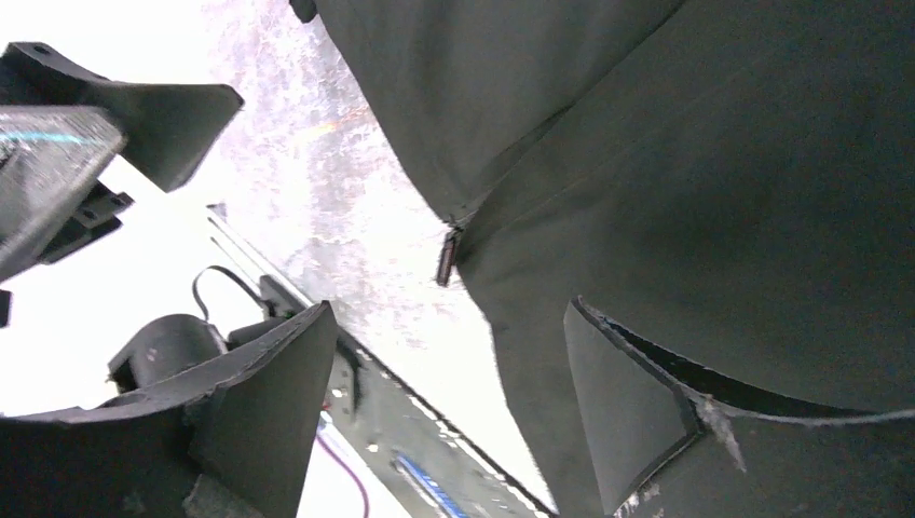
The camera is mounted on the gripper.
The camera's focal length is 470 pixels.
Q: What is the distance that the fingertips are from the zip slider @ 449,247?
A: 11 cm.
